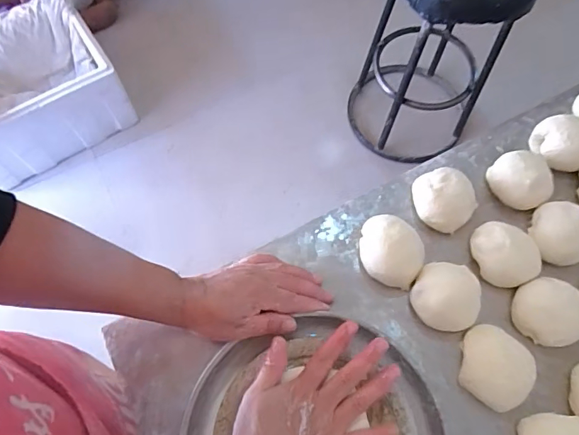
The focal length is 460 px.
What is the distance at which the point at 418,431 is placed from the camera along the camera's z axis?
1.465 feet

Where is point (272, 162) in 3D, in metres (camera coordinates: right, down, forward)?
(-0.058, -0.191, 1.599)

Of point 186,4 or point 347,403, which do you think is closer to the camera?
point 347,403

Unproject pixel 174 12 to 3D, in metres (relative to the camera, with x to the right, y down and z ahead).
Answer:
(-0.448, -0.796, 1.775)

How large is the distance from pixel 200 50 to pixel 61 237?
1.676m

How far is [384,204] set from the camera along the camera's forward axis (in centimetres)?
54.5

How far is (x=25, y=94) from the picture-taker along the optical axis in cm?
138.8

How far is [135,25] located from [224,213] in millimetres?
857

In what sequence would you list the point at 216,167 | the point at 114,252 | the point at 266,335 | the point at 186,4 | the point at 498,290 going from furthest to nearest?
1. the point at 186,4
2. the point at 216,167
3. the point at 498,290
4. the point at 266,335
5. the point at 114,252

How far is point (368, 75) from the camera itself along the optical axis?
161.0 centimetres

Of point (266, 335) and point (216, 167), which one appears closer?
point (266, 335)

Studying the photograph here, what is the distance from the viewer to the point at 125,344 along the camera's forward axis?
47.6 cm

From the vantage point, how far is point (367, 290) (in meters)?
0.504

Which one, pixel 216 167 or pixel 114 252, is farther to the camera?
pixel 216 167

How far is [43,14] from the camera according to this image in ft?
4.278

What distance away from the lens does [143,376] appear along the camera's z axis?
0.469 metres

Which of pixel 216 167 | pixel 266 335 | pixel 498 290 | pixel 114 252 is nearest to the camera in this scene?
pixel 114 252

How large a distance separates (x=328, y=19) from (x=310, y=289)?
1.691m

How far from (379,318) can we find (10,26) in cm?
135.9

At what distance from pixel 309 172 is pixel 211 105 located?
1.388ft

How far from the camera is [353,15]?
199.7 cm

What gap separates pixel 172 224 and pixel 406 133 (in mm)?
824

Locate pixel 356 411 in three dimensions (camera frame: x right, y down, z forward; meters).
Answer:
(0.059, 0.172, 0.418)
